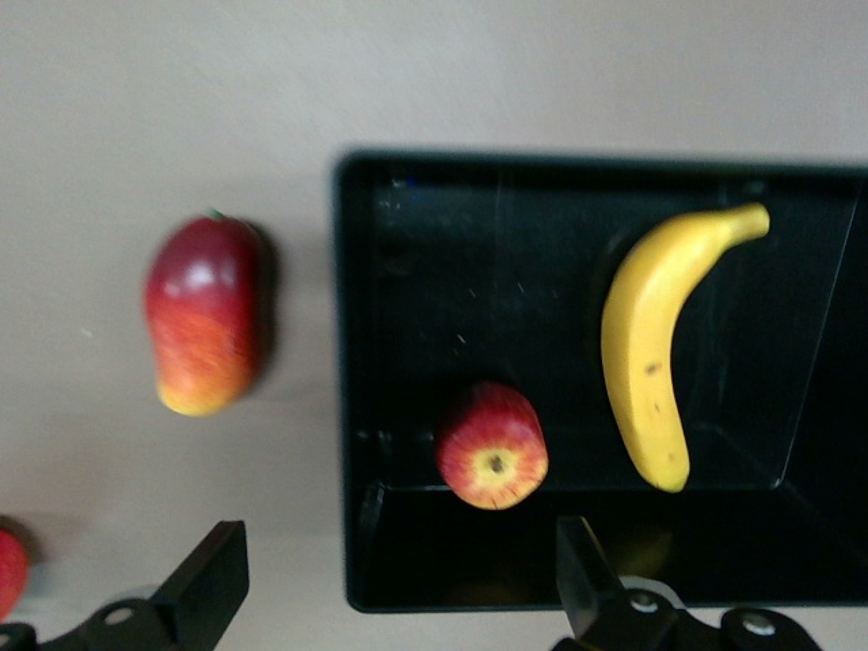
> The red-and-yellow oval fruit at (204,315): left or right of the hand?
left
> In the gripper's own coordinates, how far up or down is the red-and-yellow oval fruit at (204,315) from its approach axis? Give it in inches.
2.4 in up
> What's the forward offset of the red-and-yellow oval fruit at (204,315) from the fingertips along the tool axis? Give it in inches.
around 4.5 in
